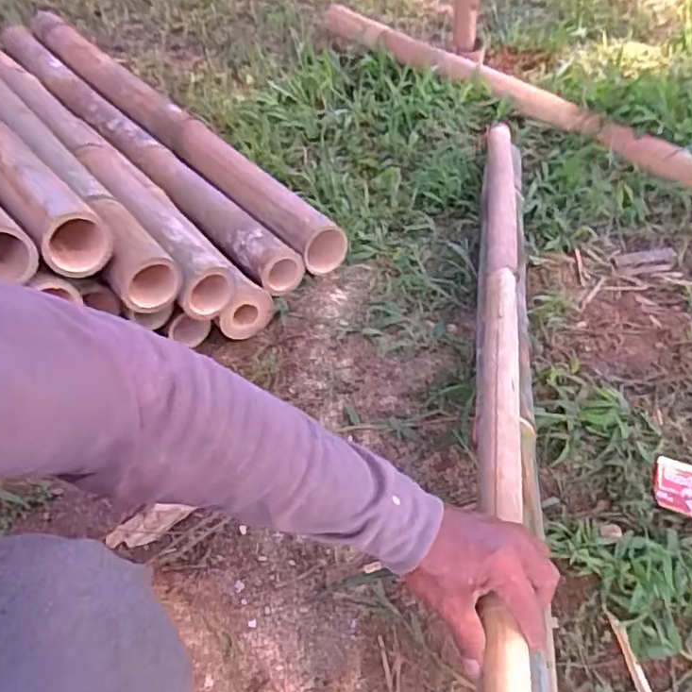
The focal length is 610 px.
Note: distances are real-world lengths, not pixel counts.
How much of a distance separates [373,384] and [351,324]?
12.9 cm

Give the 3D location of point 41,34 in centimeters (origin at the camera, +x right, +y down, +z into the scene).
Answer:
(-78.7, -79.2, 176.0)

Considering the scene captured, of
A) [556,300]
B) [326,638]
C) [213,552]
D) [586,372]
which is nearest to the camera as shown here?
[326,638]

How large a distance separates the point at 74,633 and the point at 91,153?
3.082 ft

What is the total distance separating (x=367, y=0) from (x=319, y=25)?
12.82 inches

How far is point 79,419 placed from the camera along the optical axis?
1.001ft

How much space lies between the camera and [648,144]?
1179mm

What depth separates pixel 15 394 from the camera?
10.92 inches

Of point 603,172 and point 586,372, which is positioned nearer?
point 586,372

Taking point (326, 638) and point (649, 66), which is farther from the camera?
point (649, 66)

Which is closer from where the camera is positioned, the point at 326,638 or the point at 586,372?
the point at 326,638

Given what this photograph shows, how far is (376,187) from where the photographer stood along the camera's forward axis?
124.4 cm

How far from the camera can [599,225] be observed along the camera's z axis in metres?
1.08

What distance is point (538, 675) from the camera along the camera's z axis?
44.5 cm

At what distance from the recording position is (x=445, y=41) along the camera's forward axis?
1787 millimetres

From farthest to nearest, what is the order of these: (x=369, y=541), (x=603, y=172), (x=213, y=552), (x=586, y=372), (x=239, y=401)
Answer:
(x=603, y=172)
(x=586, y=372)
(x=213, y=552)
(x=369, y=541)
(x=239, y=401)

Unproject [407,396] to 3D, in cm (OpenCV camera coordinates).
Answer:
(8.6, 7.4, 83.7)

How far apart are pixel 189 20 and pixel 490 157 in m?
1.20

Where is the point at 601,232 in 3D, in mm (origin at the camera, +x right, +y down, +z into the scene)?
(446, -190, 1075)

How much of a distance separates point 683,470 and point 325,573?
1.509ft

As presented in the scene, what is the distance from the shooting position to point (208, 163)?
1.18 meters

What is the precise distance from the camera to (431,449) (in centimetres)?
77.2

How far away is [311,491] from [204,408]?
9.0 centimetres
